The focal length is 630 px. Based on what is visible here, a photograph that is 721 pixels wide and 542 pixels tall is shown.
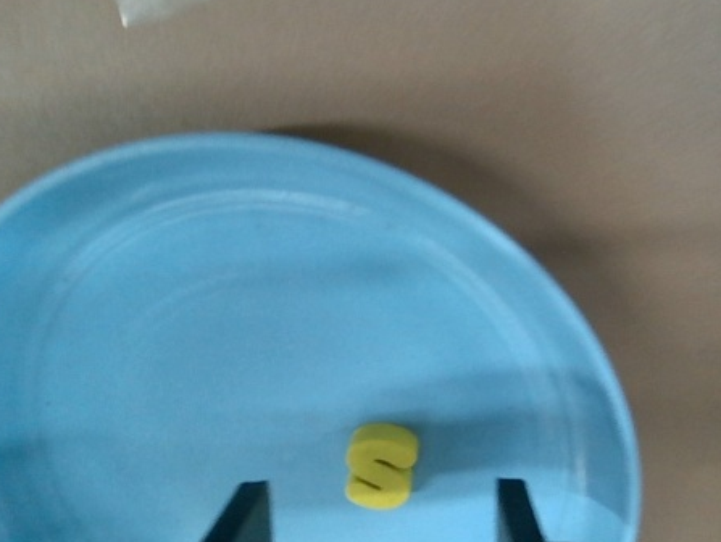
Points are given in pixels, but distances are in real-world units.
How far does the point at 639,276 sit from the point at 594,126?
41 millimetres

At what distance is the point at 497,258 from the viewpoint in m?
0.142

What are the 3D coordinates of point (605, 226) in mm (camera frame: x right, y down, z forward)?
(63, -11, 155)

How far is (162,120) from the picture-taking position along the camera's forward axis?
16.5cm

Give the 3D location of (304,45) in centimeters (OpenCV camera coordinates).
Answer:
(-1.3, -5.4, 15.3)

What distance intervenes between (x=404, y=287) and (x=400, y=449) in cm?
4.8

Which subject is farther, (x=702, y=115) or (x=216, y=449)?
(x=216, y=449)

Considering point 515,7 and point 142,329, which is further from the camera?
point 142,329

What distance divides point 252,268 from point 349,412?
0.049 m

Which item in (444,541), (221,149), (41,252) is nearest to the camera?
(221,149)

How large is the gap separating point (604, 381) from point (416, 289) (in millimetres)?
51

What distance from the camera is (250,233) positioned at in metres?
0.162

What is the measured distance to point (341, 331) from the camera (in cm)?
17.0

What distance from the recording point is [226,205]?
0.525 ft

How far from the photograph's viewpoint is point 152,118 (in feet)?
0.543

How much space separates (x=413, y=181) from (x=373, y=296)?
0.038 m

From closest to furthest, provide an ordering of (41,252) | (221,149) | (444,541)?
(221,149) < (41,252) < (444,541)

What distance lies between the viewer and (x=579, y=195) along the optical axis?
0.153 m

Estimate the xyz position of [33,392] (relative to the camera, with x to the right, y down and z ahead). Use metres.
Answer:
(-0.092, 0.035, 0.186)

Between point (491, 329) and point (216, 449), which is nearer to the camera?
point (491, 329)

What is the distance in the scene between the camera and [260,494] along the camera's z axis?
155mm

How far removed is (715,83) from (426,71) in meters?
0.069

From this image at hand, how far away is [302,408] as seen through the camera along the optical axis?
18.0 cm
